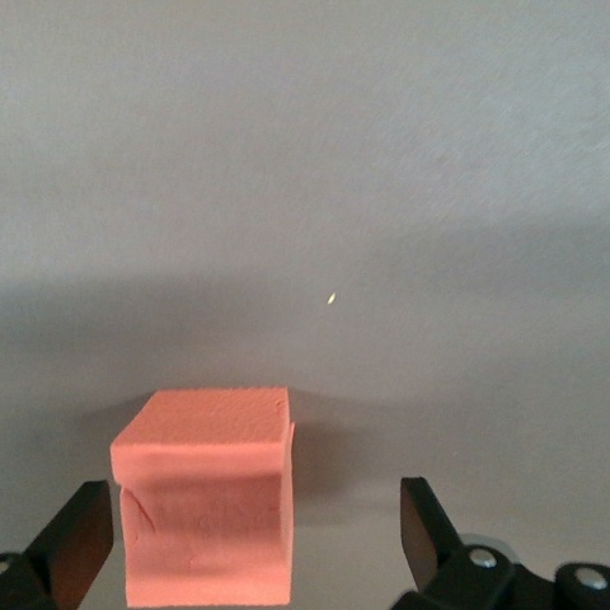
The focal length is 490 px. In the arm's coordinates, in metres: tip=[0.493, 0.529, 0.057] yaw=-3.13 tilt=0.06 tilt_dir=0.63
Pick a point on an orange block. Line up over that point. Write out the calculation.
Orange block: pixel (207, 508)
Where the gripper would land: (256, 485)
Gap right in the picture ~ -0.015 m
Gap up in the picture ~ -0.004 m
Picture right, in the arm's axes = (cos(yaw), sin(yaw)) = (cos(-3.13), sin(-3.13)) = (-1.000, -0.012)
Picture up, in the arm's axes = (-sin(yaw), cos(yaw)) = (0.012, -1.000)
Move = gap right * picture right + gap up * picture up = -0.015 * (-1.000, -0.012) + (-0.004) * (0.012, -1.000) = (0.015, 0.004) m
Goal = tip + move = (0.493, 0.529) + (0.015, 0.004) = (0.508, 0.533) m
Length of the move = sqrt(0.015**2 + 0.004**2) = 0.016 m
Lined up before moving (within 0.02 m)? 0.016 < 0.02, so yes
